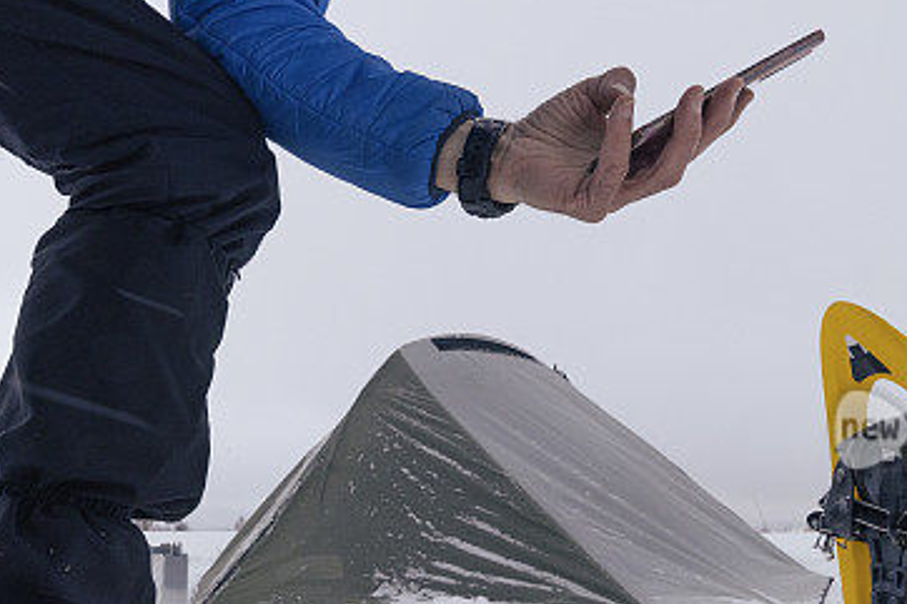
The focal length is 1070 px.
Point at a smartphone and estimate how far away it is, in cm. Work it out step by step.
Position in the image: (747, 76)
Edges: (627, 171), (823, 31)
Span in pixels = sqrt((823 - 627)^2 + (171 - 31)^2) = 241 px
Physical span: about 15.4 cm
Distance = focal length * physical span / span in pixels = 1070 * 15.4 / 241 = 68.4 cm
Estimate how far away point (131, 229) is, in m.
0.728
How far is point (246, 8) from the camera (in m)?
0.803
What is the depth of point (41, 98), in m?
0.714
